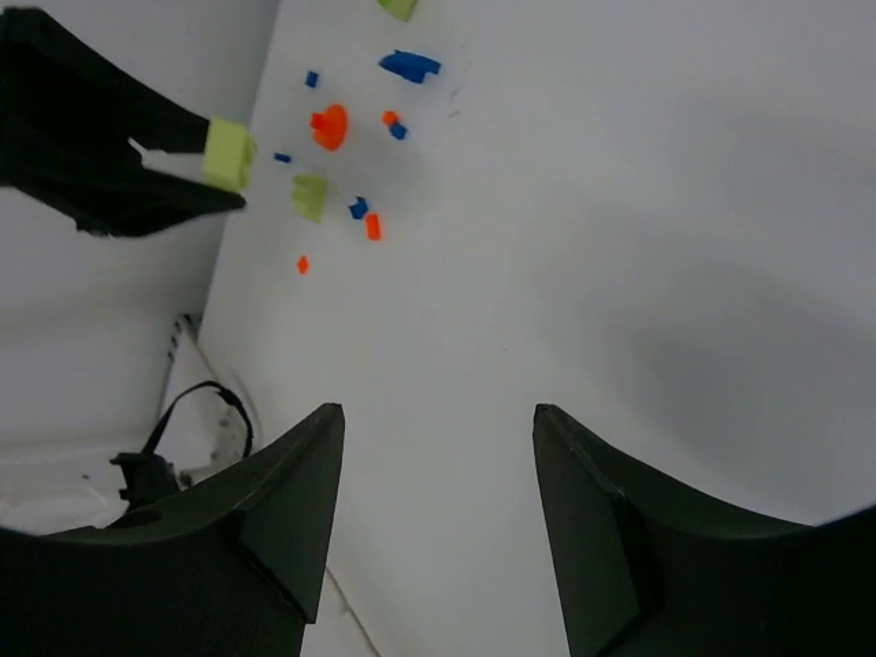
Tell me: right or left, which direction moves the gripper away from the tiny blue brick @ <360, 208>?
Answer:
right
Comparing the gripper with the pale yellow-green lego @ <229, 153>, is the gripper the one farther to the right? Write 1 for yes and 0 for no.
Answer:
1
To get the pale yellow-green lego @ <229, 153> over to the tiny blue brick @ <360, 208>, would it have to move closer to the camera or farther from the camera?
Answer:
farther
